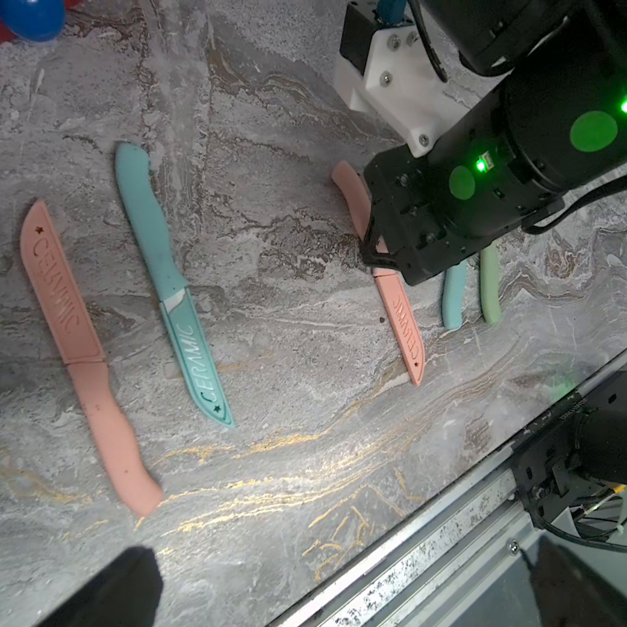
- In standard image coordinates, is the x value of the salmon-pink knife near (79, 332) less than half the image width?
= yes
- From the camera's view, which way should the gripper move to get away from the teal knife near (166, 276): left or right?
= right
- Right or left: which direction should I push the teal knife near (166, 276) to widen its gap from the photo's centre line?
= left
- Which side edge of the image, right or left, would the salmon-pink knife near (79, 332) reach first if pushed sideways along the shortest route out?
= left
